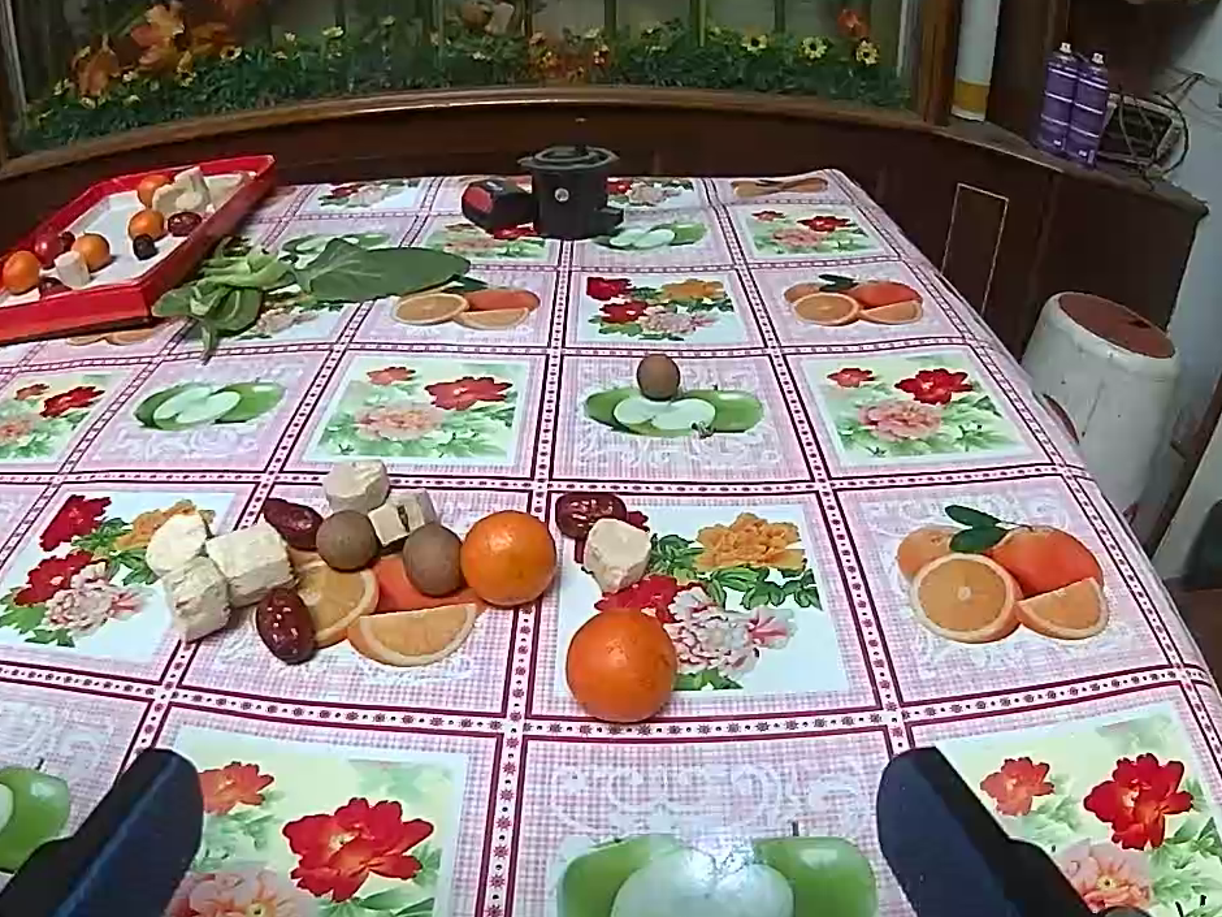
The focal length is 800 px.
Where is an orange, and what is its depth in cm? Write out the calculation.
Pixel: (622, 664)
Edges: (608, 719), (634, 610)
Size in pixels = √((634 - 608)² + (719 - 610)²) = 112 px
Real size ≈ 3.1 cm
Distance = focal length · real size / size in pixels = 800 · 3.1 / 112 = 22.1 cm
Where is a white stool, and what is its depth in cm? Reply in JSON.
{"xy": [1103, 375], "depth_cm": 92.5}
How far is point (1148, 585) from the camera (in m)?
0.237
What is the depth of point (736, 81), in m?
1.130
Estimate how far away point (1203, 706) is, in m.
0.192
